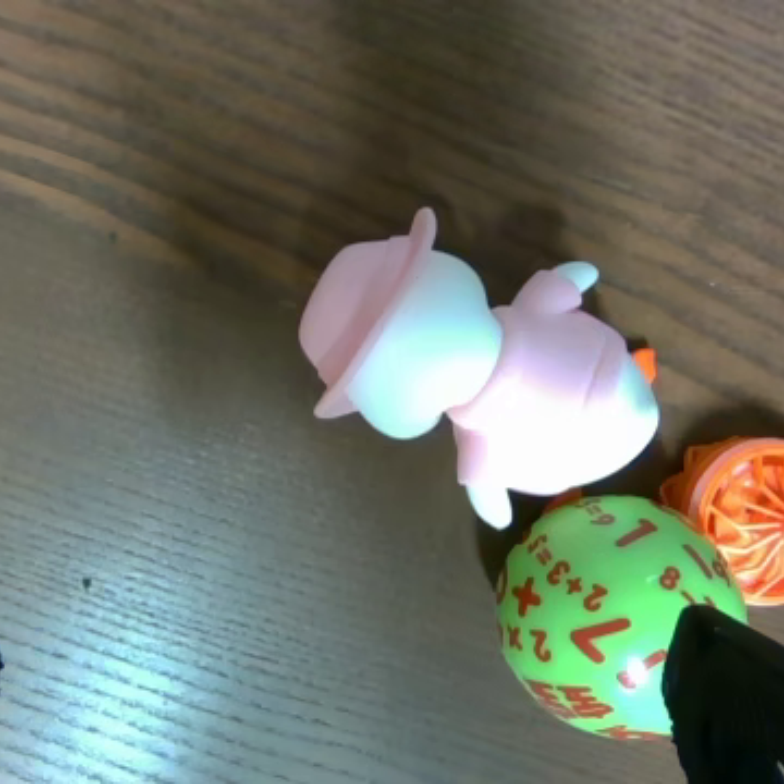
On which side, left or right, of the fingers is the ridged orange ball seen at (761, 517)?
Right.
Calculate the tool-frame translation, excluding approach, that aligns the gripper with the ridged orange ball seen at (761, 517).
13.6 centimetres right / 5.6 centimetres down.
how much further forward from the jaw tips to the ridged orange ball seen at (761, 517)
10.5 centimetres.
